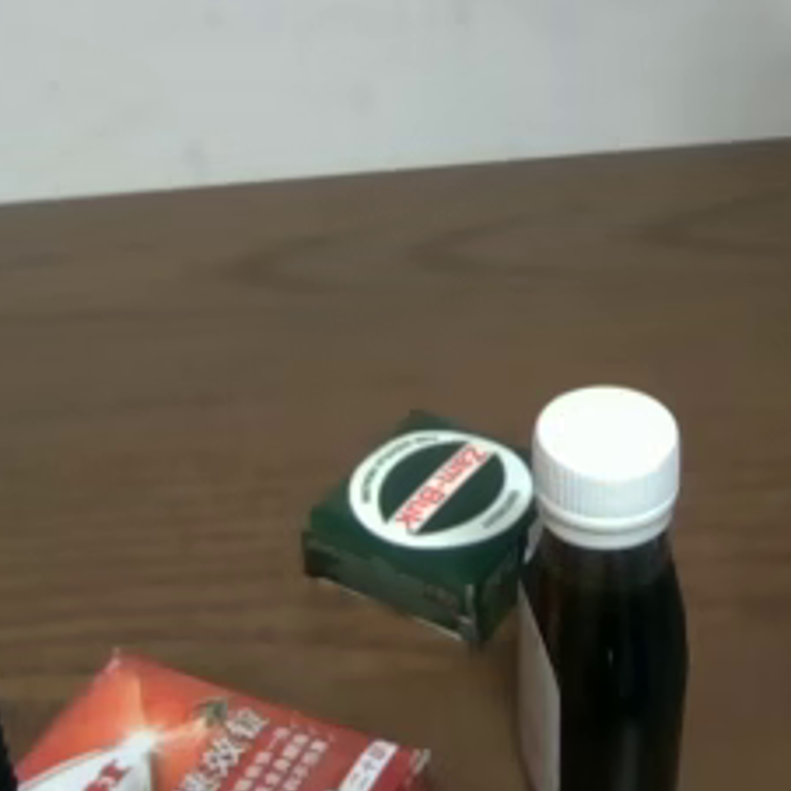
Measured against the small green box @ 418,530, does the bottle @ 596,596 sit left or right in the frame?
Answer: right
I'm trying to figure out the layout here. Is the white cap @ 603,446 on the left or the right of the small green box @ 418,530 in the photo?
Answer: right
Along the camera's depth axis, is the small green box @ 418,530 closer or farther than the white cap @ 603,446?
Answer: farther
Is the white cap @ 603,446 slimmer than 6 centimetres?
Answer: yes
Regarding the picture, is the bottle @ 596,596 down or up from the white cap @ 603,446?
Answer: down
